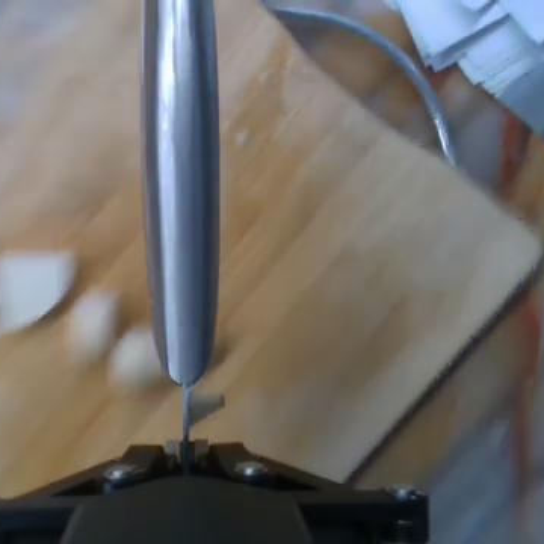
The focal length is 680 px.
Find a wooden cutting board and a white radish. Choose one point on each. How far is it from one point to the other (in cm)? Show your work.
Wooden cutting board: pixel (378, 257), depth ≈ 32.4 cm
White radish: pixel (92, 322), depth ≈ 31.5 cm
Gap in the image plane ≈ 13.8 cm
Depth gap = 32.4 − 31.5 = 0.9 cm
Total distance = √(gap in the image plane² + depth gap²) = √(13.8² + 0.9²) = 13.8 cm
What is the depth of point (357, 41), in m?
0.320
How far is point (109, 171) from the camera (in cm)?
31.5
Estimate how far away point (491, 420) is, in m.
0.355
